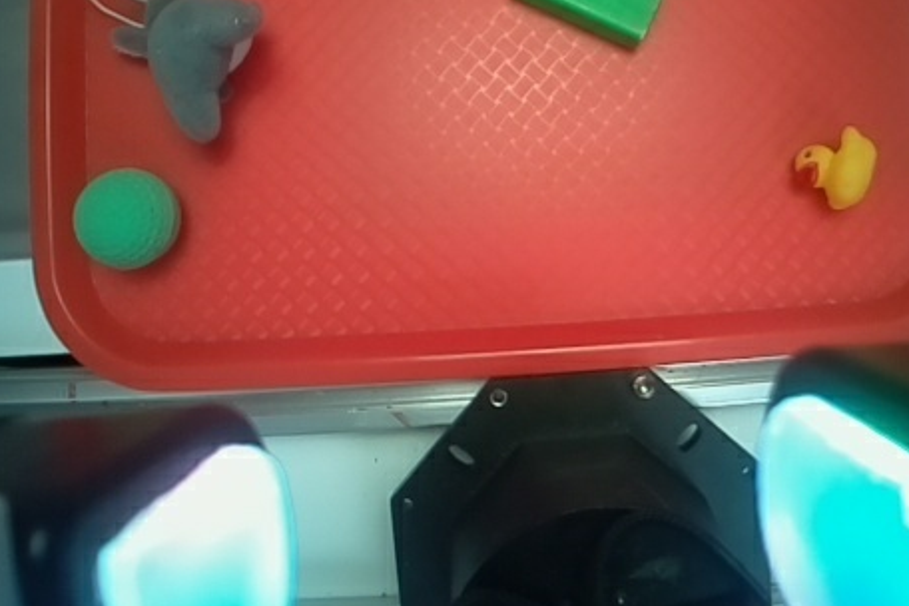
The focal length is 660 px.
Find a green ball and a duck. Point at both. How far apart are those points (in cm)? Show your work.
Green ball: pixel (128, 218), depth ≈ 25.1 cm
Duck: pixel (838, 168), depth ≈ 26.2 cm
Offset across the image ≈ 28.2 cm
Depth offset = 26.2 - 25.1 = 1.1 cm
Straight-line distance = √(offset across the image² + depth offset²) = √(28.2² + 1.1²) = 28.2 cm
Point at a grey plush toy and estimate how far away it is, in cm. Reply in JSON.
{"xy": [194, 44], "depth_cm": 23.4}
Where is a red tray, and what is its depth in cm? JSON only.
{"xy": [523, 343], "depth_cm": 26.6}
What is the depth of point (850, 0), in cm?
28.9
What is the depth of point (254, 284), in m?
0.276
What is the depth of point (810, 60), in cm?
28.7
